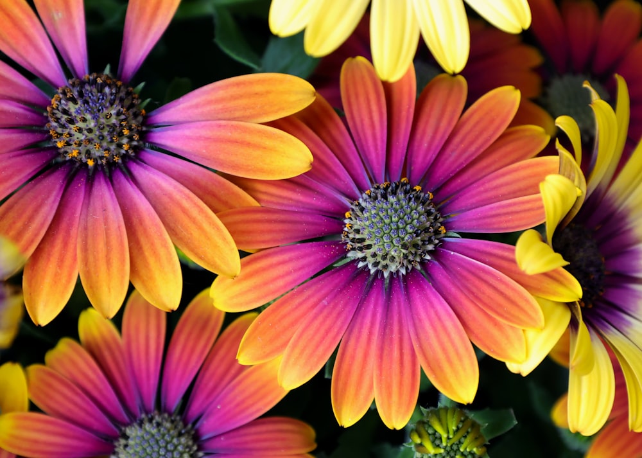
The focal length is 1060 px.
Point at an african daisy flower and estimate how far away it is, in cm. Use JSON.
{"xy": [391, 245], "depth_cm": 18.6}
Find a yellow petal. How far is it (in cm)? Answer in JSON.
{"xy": [591, 392], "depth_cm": 16.8}
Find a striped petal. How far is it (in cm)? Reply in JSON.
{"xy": [239, 100], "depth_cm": 17.3}
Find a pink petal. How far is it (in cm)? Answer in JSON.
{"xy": [56, 258], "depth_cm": 16.8}
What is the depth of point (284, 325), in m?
0.173
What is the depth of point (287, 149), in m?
0.170
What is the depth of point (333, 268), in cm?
18.4
